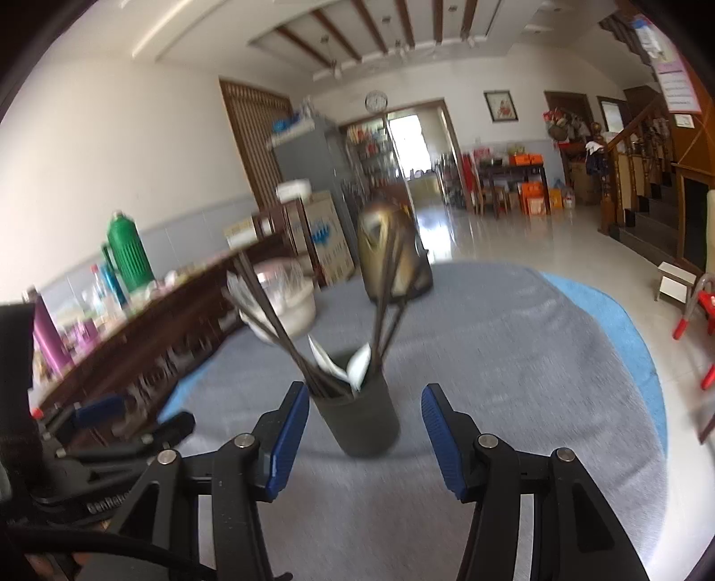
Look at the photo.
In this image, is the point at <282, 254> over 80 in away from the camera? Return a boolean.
False
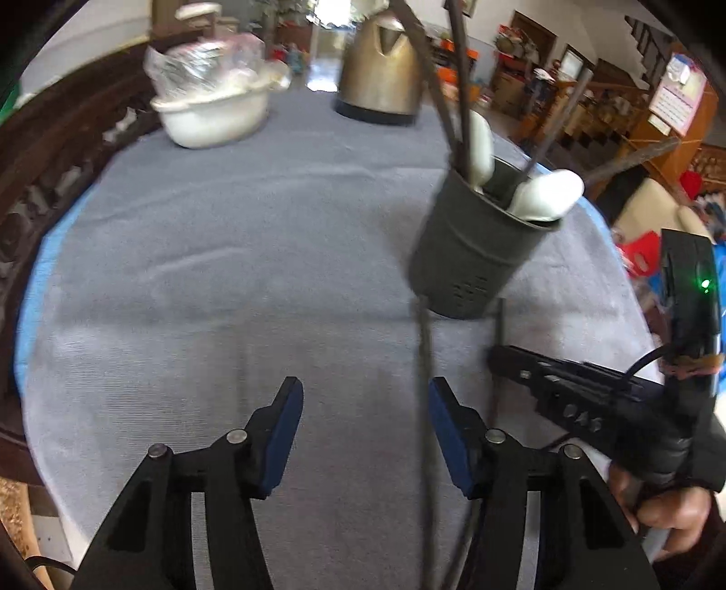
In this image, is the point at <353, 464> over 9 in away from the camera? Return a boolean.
False
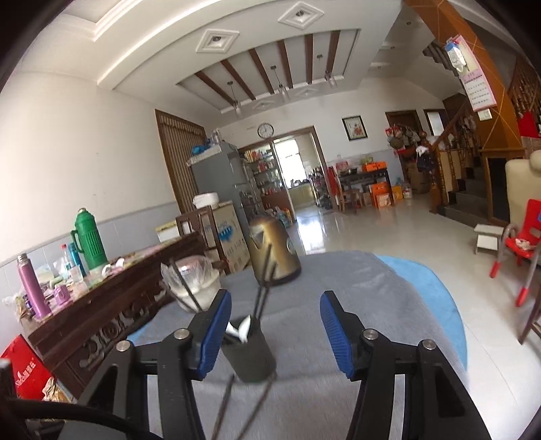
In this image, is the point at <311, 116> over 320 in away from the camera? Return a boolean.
False
